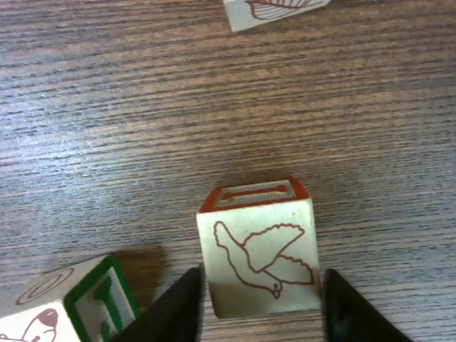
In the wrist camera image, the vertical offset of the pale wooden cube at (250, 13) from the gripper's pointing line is 7.6 centimeters up.
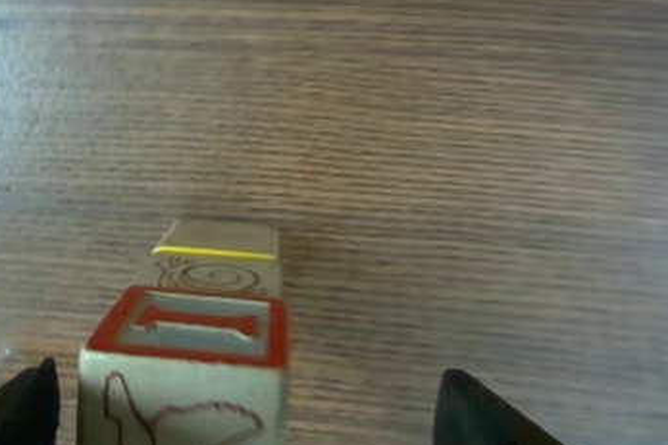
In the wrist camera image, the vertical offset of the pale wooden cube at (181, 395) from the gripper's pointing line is 0.5 centimeters up.
